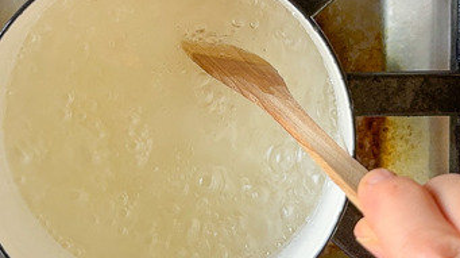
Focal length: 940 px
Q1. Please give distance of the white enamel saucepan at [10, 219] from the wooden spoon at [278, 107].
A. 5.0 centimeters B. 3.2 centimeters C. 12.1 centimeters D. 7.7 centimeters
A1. C. 12.1 centimeters

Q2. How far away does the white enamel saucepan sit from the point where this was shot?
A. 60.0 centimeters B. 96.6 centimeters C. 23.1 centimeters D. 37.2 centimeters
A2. D. 37.2 centimeters

